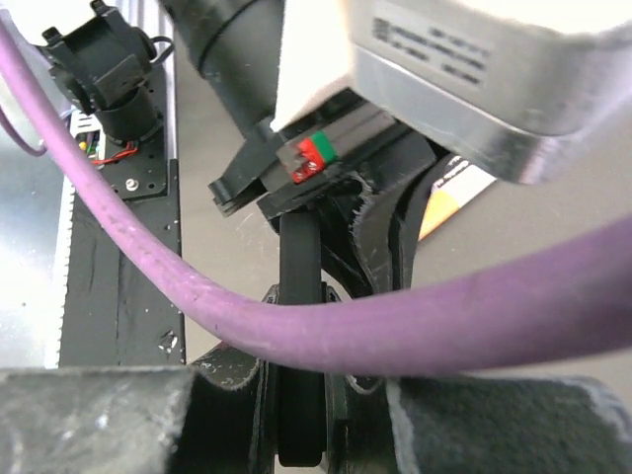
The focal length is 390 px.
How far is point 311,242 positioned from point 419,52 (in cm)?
6.8

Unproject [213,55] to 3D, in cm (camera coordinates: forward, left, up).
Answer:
(12.6, 3.3, 6.0)

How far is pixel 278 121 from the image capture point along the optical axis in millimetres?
97

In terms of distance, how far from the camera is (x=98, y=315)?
376 millimetres

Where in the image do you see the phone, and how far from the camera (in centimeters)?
(301, 257), 11.7 centimeters

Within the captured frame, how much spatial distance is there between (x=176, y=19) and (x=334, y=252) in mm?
109

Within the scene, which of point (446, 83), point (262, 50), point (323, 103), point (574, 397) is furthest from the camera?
point (262, 50)

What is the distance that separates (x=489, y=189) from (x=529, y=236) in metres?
0.066

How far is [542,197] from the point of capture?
423 millimetres

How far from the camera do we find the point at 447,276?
39.1cm

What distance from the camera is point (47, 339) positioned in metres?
0.369

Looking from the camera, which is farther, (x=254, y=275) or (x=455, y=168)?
(x=455, y=168)

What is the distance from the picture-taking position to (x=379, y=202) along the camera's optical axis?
0.112m

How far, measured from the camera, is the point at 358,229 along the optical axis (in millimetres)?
125

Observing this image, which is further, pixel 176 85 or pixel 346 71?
pixel 176 85

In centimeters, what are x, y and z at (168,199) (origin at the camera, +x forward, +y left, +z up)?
(42.9, 16.4, 4.5)

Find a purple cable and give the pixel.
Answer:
[395,331]

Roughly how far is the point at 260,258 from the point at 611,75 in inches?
14.56

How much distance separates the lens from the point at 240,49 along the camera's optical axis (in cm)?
12.0
